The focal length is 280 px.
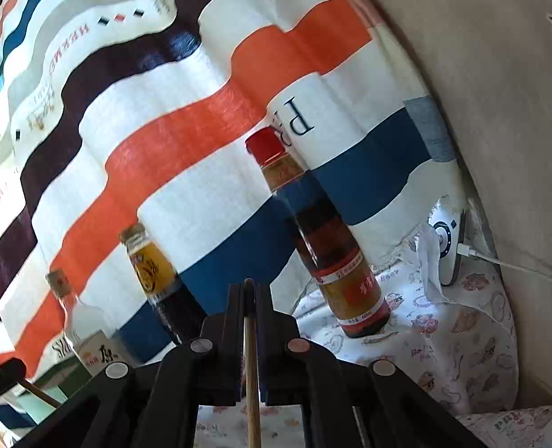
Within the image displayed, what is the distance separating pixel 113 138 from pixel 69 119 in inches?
4.80

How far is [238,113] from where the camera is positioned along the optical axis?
300 millimetres

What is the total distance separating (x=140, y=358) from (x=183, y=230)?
0.216m

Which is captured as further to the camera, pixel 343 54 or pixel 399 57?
pixel 343 54

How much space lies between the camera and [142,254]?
0.274 meters

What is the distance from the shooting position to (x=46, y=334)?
33.0 centimetres

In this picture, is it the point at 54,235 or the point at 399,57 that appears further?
the point at 54,235

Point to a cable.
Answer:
[503,262]

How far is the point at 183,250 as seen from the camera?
0.829ft

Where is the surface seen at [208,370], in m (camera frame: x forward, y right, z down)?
(0.071, -0.019, 0.044)

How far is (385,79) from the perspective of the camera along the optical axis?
230mm

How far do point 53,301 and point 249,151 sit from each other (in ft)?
1.343

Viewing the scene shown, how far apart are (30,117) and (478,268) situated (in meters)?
0.624

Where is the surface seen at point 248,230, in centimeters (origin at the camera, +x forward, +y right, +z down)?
(27.8, -2.7, 0.6)

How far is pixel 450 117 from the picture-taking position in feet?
0.681

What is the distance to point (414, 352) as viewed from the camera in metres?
0.249

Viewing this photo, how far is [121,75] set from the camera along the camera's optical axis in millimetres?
232

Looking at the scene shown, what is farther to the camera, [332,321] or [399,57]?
[332,321]
